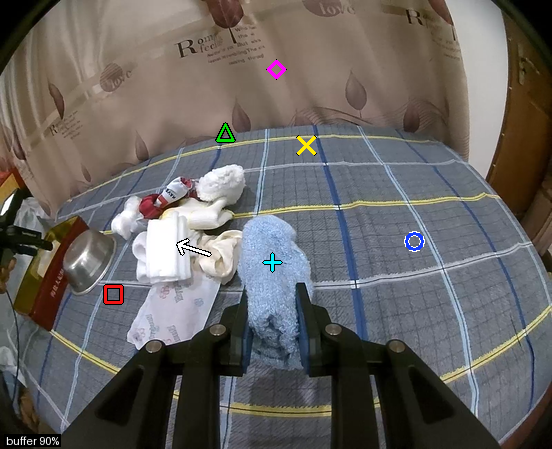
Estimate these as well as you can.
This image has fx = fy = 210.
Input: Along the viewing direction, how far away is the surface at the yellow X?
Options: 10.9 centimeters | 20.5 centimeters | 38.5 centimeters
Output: 38.5 centimeters
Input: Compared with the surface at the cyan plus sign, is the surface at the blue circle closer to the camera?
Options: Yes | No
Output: No
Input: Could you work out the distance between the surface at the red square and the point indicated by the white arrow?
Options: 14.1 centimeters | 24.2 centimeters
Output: 14.1 centimeters
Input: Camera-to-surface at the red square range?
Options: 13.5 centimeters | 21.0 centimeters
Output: 21.0 centimeters
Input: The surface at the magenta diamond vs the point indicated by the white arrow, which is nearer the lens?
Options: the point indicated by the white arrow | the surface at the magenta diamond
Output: the point indicated by the white arrow
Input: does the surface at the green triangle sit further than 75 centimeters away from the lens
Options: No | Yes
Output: No
